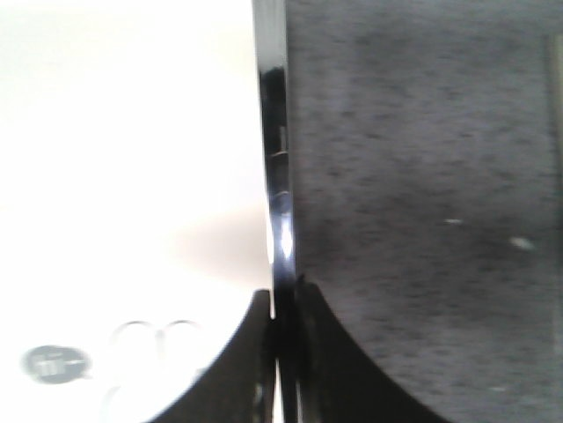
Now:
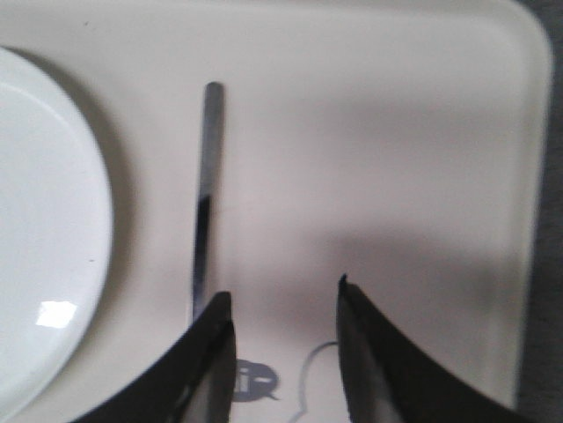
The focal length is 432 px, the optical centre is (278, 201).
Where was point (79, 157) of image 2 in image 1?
out of view
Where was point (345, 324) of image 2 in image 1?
on the gripper
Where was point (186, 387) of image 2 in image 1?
on the gripper
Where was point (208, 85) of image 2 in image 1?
out of view
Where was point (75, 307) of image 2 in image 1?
out of view
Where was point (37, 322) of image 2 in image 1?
out of view
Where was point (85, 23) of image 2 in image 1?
out of view
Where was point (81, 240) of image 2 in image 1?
out of view
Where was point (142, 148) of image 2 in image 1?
out of view
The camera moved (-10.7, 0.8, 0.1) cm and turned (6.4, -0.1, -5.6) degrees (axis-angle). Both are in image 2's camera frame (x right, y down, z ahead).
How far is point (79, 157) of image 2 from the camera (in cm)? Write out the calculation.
Same point in image 1: out of view, so can't triangulate
Depth by eye ≈ 20.5 cm
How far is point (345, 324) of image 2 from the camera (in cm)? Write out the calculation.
Same point in image 1: it moves with the camera, so can't triangulate
Depth by eye ≈ 9.9 cm
